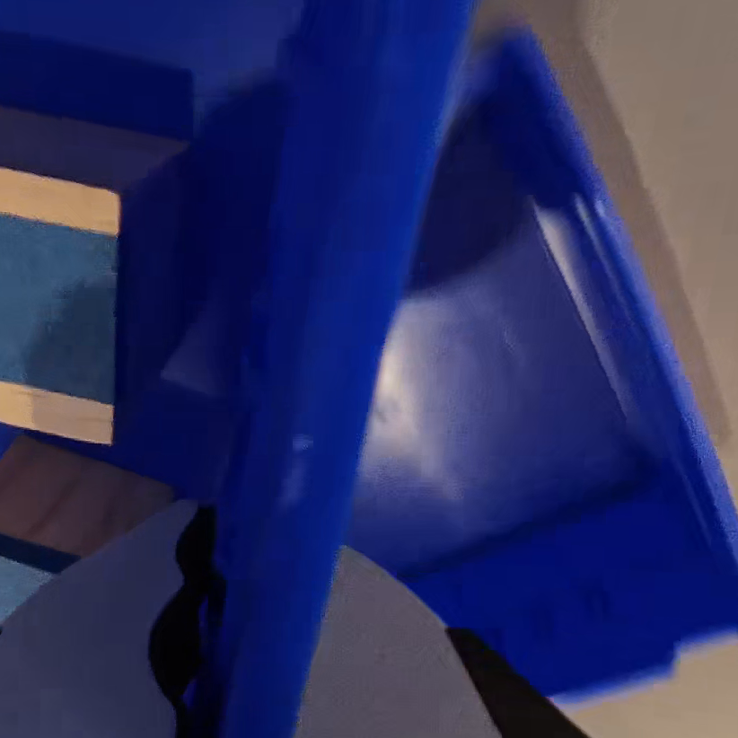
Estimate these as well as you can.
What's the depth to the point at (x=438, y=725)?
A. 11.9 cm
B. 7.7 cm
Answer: B. 7.7 cm
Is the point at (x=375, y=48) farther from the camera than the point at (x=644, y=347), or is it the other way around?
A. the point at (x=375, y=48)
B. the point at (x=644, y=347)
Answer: B. the point at (x=644, y=347)
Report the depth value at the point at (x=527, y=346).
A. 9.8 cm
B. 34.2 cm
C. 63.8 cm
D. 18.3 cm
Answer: B. 34.2 cm
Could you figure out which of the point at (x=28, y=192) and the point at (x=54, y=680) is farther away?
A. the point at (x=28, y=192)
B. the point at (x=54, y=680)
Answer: A. the point at (x=28, y=192)
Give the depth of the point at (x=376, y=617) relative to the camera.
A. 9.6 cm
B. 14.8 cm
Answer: A. 9.6 cm
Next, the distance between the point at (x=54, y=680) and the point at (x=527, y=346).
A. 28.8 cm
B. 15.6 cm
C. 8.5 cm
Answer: A. 28.8 cm
